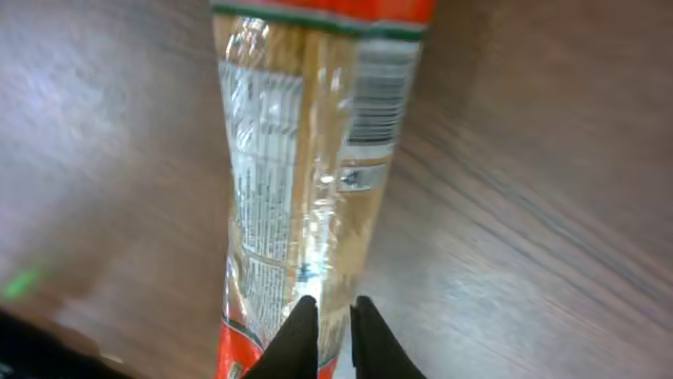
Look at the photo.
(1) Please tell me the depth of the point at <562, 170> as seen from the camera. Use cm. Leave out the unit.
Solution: 15.8
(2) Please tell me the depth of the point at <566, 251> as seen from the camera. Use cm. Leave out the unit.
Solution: 17.6
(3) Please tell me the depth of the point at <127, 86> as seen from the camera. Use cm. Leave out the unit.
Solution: 18.1
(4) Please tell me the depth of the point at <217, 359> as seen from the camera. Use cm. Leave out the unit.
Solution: 27.6
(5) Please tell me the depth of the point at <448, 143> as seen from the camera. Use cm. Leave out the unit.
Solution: 16.2
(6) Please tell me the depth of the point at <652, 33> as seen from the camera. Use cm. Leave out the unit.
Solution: 12.9
